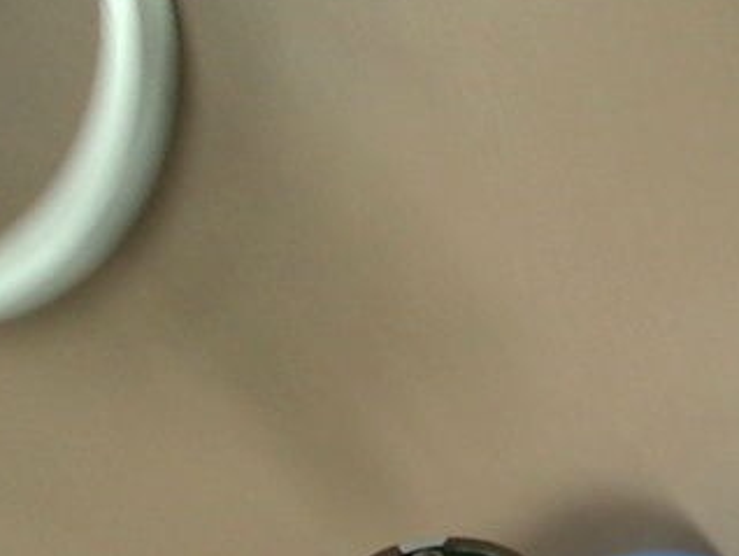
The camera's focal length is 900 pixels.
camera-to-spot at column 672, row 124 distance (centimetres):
24.8
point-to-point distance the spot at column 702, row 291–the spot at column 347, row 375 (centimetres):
10.7
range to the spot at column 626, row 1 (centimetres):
25.0
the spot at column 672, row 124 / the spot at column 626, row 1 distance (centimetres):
3.6
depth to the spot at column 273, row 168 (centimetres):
27.4
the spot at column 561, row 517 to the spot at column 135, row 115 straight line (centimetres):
16.6
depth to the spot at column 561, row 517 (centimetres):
26.0
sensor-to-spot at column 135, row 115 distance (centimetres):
26.4
